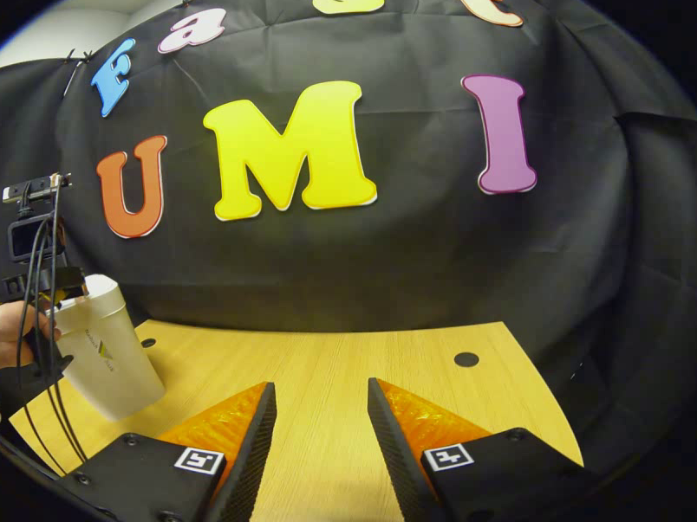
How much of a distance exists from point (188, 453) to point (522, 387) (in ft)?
1.895

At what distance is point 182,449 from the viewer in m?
0.062

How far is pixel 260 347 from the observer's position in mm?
652

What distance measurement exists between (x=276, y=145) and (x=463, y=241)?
459 millimetres

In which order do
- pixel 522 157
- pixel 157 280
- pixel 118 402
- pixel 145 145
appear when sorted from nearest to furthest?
pixel 118 402
pixel 522 157
pixel 145 145
pixel 157 280

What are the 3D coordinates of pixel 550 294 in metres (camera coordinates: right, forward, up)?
(0.557, 0.603, -0.103)

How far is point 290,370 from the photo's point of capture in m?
0.561

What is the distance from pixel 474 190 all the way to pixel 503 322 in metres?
0.417

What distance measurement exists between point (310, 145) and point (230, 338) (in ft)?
1.980

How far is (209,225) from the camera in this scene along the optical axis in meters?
0.593

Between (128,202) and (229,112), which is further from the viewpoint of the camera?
(128,202)

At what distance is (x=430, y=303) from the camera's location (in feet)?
2.134

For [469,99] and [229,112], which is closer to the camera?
[469,99]

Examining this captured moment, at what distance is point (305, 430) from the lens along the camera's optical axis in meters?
0.387

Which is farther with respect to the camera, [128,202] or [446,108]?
[128,202]

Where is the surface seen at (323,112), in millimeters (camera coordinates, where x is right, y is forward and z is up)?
(-43, 489, 343)

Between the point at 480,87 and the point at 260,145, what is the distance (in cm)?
51.1

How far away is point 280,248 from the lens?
596 millimetres

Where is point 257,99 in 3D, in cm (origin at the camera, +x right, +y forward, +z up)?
(-19.3, 49.4, 40.9)

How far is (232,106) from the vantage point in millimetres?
498

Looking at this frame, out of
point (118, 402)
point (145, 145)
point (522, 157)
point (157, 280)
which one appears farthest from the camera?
point (157, 280)

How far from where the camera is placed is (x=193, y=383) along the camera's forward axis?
0.493 meters

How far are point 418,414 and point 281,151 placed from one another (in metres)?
0.560
